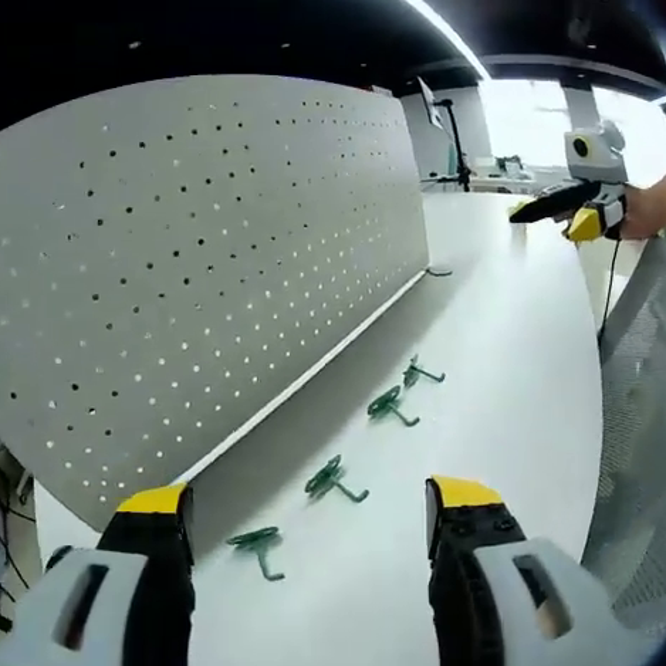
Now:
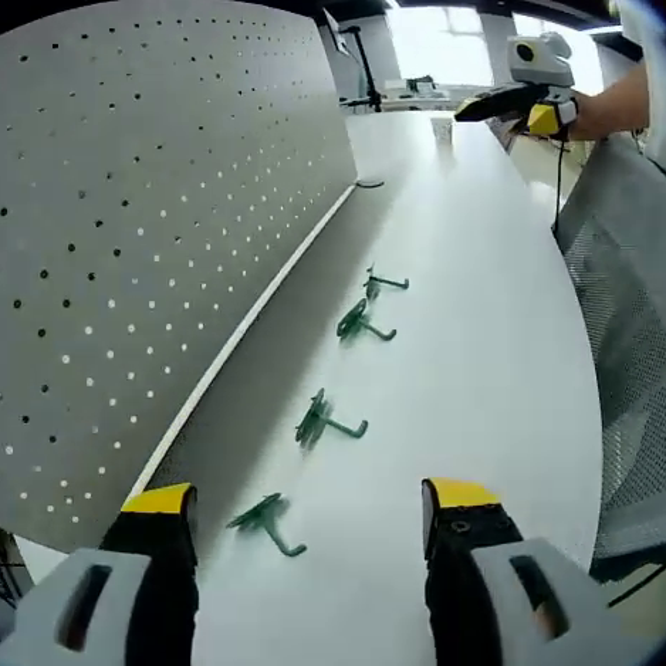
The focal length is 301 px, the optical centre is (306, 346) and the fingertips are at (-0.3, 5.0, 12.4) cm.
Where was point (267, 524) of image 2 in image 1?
[260, 551]
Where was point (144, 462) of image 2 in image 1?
[176, 475]
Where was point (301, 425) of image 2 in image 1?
[313, 479]
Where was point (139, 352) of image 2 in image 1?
[198, 388]
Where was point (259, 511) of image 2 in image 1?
[256, 538]
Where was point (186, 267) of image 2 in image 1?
[254, 328]
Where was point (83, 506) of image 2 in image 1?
[113, 491]
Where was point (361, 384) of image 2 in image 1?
[376, 459]
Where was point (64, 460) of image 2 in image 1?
[111, 451]
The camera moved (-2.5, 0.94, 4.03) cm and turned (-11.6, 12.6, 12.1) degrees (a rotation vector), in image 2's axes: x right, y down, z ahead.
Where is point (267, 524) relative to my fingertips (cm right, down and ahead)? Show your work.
In image 1: (260, 551)
Lens distortion: too large to triangulate
Estimated depth ≈ 17.6 cm
Right of the camera ≈ -2.6 cm
Down from the camera ≈ 12.0 cm
From the fingertips = (right, down, depth) − fingertips = (-2.6, 12.0, 17.6) − (-0.3, 5.0, 12.4) = (-2.3, 7.0, 5.2) cm
Between the fingers? no
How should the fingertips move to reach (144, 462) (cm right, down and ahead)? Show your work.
In image 1: (176, 475)
Lens distortion: too large to triangulate
Estimated depth ≈ 21.7 cm
Right of the camera ≈ -14.0 cm
Down from the camera ≈ 9.9 cm
From the fingertips = (right, down, depth) − fingertips = (-14.0, 9.9, 21.7) − (-0.3, 5.0, 12.4) = (-13.7, 4.9, 9.3) cm
Between the fingers? no
